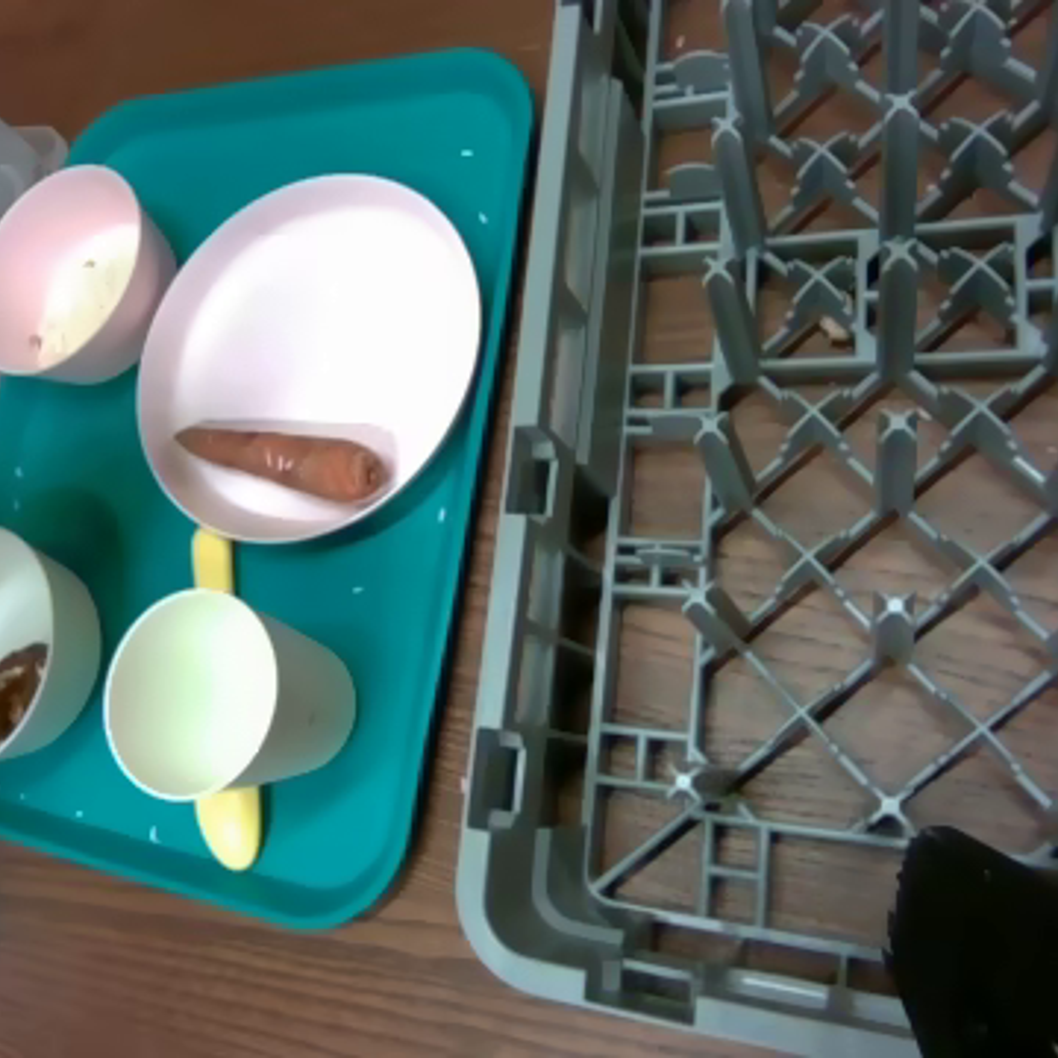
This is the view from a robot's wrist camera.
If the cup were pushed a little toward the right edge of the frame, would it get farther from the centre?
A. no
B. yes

A

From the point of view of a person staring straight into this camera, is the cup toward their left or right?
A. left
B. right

B

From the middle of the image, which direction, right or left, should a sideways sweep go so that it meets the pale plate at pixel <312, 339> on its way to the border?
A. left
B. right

A

